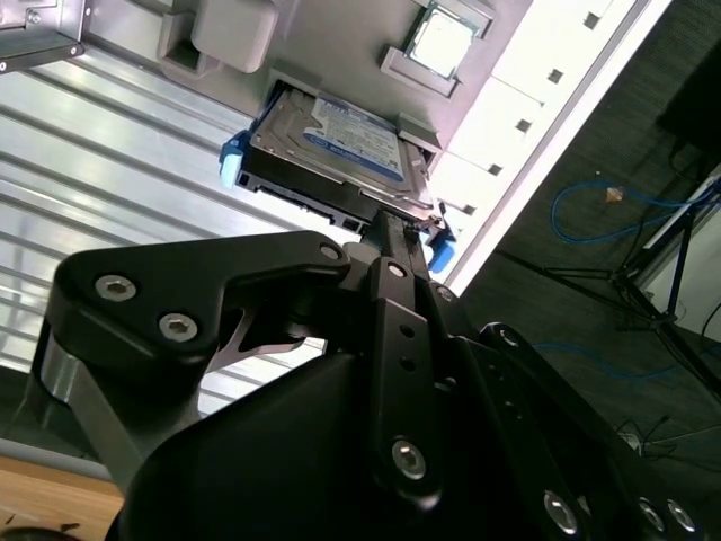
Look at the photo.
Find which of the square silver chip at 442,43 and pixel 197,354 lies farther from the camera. square silver chip at 442,43
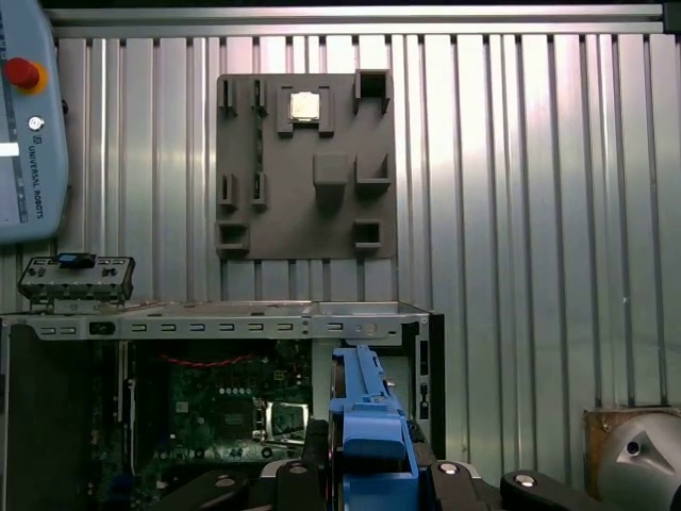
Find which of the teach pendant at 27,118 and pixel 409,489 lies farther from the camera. teach pendant at 27,118
